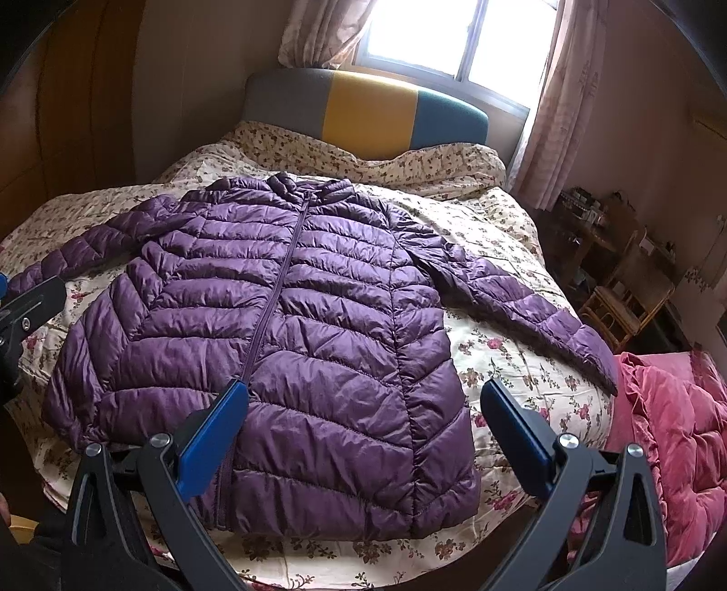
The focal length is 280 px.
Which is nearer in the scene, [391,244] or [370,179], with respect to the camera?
[391,244]

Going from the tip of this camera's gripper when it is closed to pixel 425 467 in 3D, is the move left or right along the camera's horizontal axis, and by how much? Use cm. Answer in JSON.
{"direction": "right", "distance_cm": 5.2}

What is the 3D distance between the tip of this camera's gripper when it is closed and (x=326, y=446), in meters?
0.11

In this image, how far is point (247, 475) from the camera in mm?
170

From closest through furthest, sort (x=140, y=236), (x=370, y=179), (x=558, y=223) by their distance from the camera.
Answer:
(x=140, y=236)
(x=370, y=179)
(x=558, y=223)

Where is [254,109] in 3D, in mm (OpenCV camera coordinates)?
(-473, -851, 924)

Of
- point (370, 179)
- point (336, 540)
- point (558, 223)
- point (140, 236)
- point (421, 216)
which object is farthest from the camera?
point (558, 223)

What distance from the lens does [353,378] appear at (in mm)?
254

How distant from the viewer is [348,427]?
218 millimetres

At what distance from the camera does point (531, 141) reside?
1085 mm

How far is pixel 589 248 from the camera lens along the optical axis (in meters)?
1.18

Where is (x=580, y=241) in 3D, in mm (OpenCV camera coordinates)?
(1261, -371, 1226)

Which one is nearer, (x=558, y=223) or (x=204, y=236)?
(x=204, y=236)

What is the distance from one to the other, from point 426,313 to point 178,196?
0.58 metres

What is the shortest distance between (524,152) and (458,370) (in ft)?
4.65

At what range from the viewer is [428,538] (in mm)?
179

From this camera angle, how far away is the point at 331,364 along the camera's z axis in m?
0.26

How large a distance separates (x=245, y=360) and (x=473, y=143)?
1.33 metres

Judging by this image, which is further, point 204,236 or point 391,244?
point 391,244

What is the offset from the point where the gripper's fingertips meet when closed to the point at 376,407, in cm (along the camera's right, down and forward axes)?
(1.1, 5.4, 10.9)

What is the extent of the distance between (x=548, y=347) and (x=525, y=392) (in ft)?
0.39

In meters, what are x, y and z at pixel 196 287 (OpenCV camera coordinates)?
(-0.198, -0.022, 0.288)

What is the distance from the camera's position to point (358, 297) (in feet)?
1.13

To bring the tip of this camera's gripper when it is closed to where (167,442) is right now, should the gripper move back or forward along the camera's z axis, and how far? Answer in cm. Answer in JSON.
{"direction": "back", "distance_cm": 6.8}

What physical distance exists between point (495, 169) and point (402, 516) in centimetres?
132.7

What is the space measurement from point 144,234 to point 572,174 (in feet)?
7.18

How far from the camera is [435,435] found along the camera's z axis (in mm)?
227
